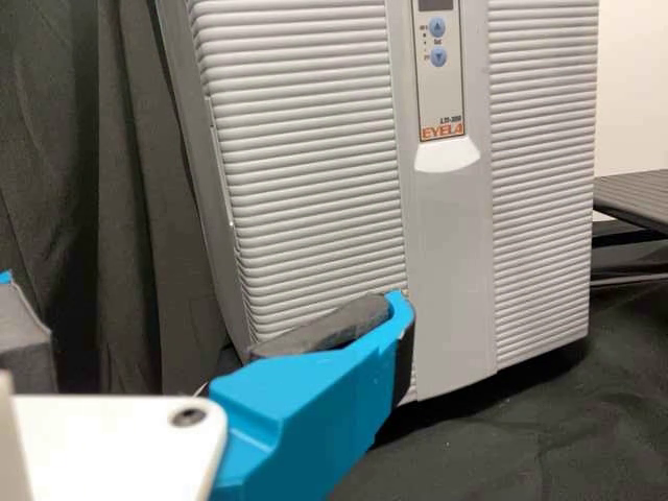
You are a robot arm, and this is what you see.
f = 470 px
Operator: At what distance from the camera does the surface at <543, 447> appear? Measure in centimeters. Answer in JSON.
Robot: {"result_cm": 34.5}
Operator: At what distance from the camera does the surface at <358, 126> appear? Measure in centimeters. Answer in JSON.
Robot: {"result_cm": 30.5}
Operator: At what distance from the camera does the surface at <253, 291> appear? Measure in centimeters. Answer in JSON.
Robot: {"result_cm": 31.1}
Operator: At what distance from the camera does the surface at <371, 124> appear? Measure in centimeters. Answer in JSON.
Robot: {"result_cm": 30.9}
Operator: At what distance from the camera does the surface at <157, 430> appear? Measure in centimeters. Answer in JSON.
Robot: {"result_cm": 6.5}
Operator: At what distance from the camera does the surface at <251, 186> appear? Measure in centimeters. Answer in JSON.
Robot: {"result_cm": 28.8}
